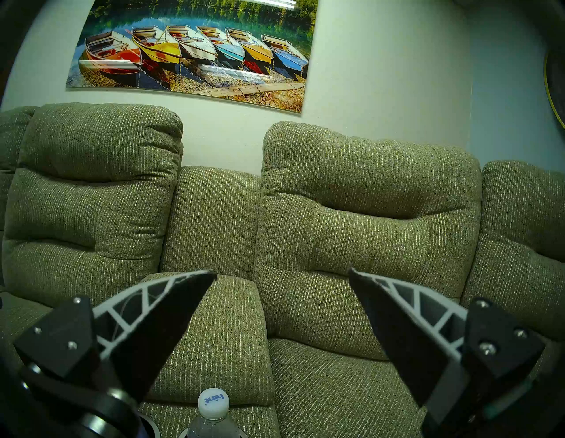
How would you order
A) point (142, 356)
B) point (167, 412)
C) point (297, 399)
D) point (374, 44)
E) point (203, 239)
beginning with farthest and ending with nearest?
point (374, 44), point (203, 239), point (297, 399), point (167, 412), point (142, 356)

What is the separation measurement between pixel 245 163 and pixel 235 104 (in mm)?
272

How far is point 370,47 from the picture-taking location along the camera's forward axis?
0.989 meters

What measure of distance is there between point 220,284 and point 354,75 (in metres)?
1.134

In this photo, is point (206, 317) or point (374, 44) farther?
point (374, 44)

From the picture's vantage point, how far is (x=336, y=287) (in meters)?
0.600

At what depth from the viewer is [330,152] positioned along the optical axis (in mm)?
630

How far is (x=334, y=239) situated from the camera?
604mm

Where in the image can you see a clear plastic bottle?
(213, 403)

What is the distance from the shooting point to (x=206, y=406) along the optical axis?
0.641 feet

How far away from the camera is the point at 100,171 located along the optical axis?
55.4cm

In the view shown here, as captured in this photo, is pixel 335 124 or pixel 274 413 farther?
pixel 335 124

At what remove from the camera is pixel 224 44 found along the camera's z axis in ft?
2.917

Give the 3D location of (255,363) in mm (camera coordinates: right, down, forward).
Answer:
(-39, 243, 327)

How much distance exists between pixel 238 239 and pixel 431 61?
1457 millimetres

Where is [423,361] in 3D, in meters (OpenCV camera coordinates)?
(0.046, 0.047, 0.058)

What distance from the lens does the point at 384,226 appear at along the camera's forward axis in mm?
604

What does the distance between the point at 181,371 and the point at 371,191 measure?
2.017 ft
